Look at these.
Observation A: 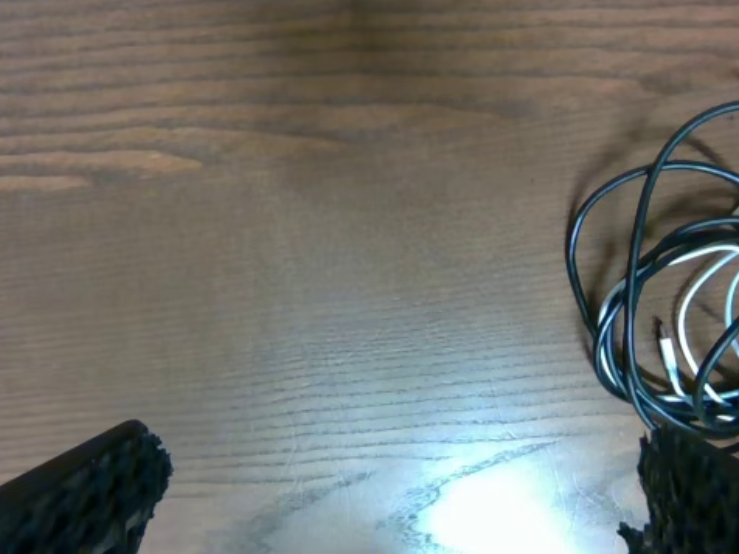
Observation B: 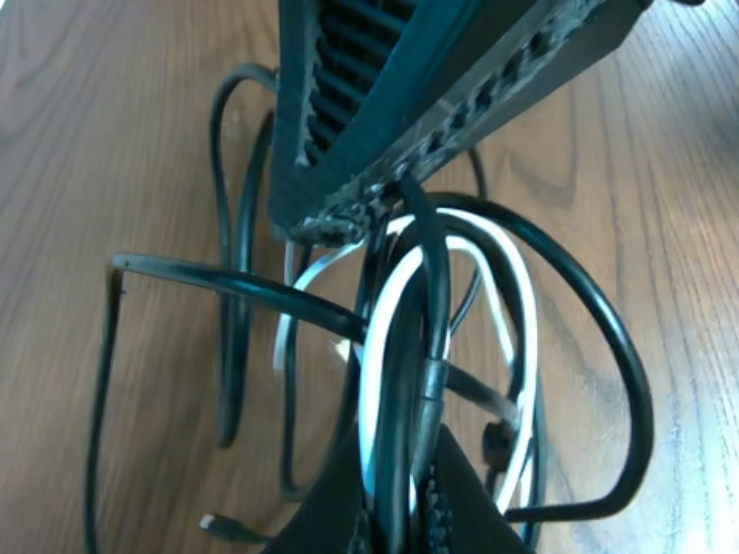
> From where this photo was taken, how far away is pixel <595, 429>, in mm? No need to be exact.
Pixel <595, 429> sits about 277 mm away.
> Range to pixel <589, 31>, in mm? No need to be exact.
Its depth is about 84 mm.
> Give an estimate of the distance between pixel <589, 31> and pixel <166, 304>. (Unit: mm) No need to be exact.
My estimate is 347 mm.
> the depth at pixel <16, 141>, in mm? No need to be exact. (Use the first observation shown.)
Looks like 278 mm.
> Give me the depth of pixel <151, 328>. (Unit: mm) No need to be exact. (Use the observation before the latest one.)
The camera is 283 mm from pixel <151, 328>.
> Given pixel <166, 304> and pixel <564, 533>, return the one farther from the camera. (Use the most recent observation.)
The more distant is pixel <166, 304>.
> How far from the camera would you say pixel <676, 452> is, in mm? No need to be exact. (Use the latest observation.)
Approximately 264 mm.
